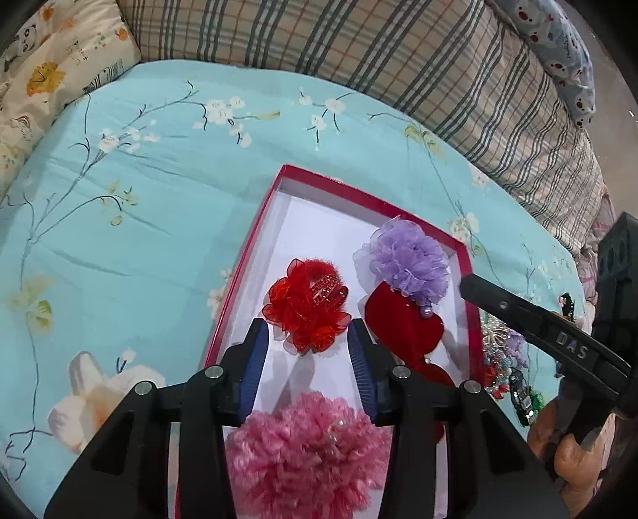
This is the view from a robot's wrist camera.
<question>What is the Euclidean distance between the spot at <232, 370> and the spot at <312, 219>? Give it in cm.</question>
<answer>Approximately 15.4 cm.</answer>
<question>hey which is further back, the spot at <473, 129> or the spot at <312, 219></question>
<answer>The spot at <473, 129>.</answer>
<question>Tell which is farther away: the spot at <229, 271> or the spot at <232, 370>.</question>
<answer>The spot at <229, 271>.</answer>
<question>Find the depth of the spot at <201, 265>. Give it in cm.</question>
<answer>Approximately 16.1 cm.</answer>
<question>48 cm — is the spot at <231, 169> closer than that to the camera?</question>
<answer>Yes.</answer>
<question>Where along the depth axis is the spot at <305, 272>, counting from the camera? Give it in cm.</question>
<answer>Approximately 15.8 cm.</answer>
